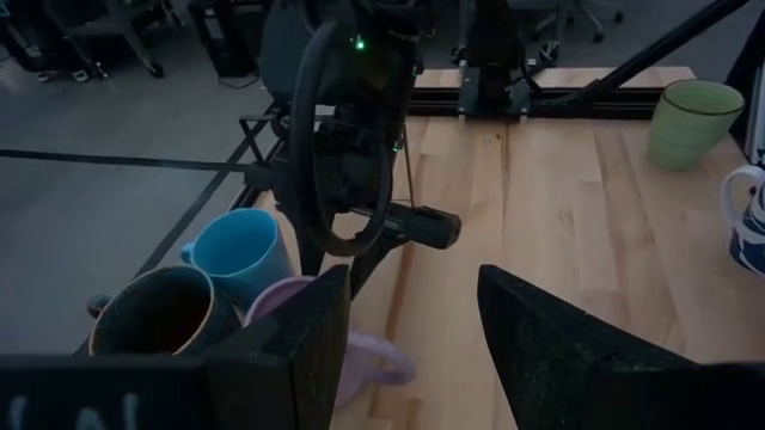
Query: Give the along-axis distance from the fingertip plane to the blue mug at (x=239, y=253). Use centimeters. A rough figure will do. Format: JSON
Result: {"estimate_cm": 29}
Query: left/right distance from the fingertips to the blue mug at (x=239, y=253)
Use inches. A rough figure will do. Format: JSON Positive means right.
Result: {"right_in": -7}
